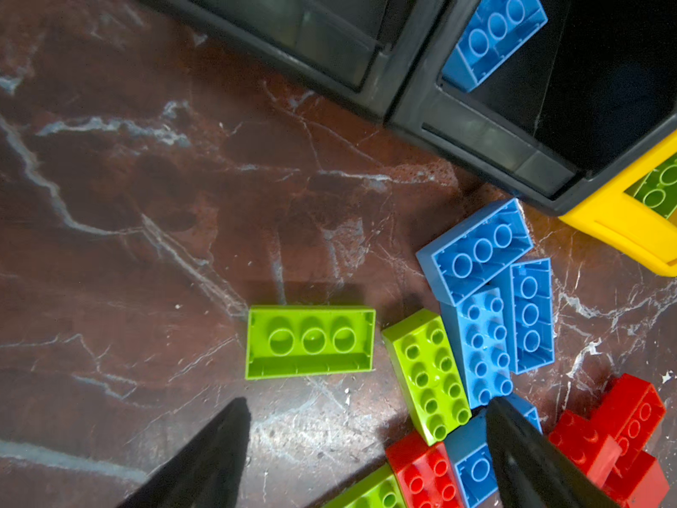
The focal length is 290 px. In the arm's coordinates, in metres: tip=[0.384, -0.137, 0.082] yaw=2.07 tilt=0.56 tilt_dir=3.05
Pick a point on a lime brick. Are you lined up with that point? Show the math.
Lime brick: at (311, 341)
Spot straight below the gripper: (330, 352)
Offset right in the picture ~ -0.010 m
Offset up in the picture ~ 0.007 m
Picture right, in the arm's axes = (cos(yaw), sin(yaw)) = (cos(2.07), sin(2.07)) = (-0.479, 0.878)
Picture up, in the arm's axes = (-sin(yaw), cos(yaw)) = (-0.878, -0.479)
Move = offset right * picture right + offset up * picture up = -0.010 * (-0.479, 0.878) + 0.007 * (-0.878, -0.479) = (-0.001, -0.012) m
Target = tip + move = (0.384, -0.137) + (-0.001, -0.012) = (0.383, -0.149) m
Length of the move = sqrt((-0.001)**2 + (-0.012)**2) = 0.012 m
Lined up (within 0.02 m)? 0.012 < 0.02, so yes
